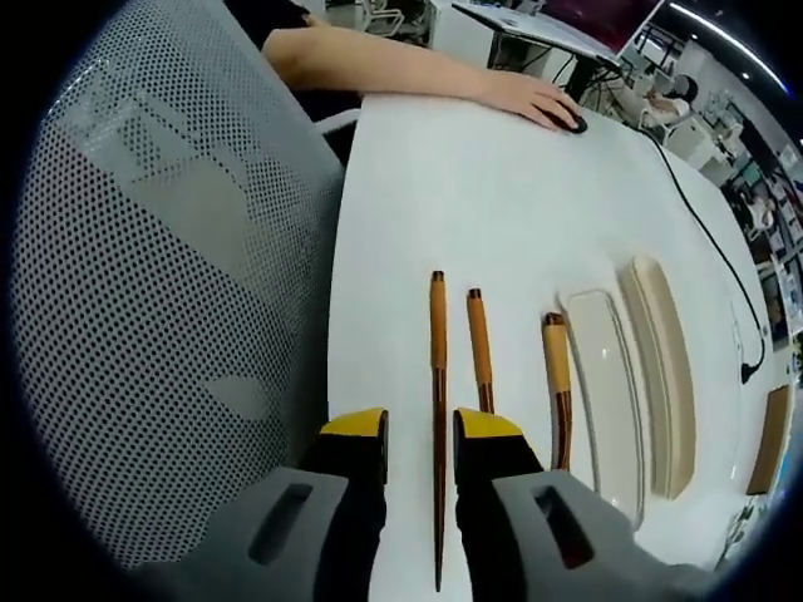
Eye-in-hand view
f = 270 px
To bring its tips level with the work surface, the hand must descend 21mm.
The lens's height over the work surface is 160mm.
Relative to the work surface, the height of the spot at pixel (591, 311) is 0mm.
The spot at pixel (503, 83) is 38mm above the work surface.
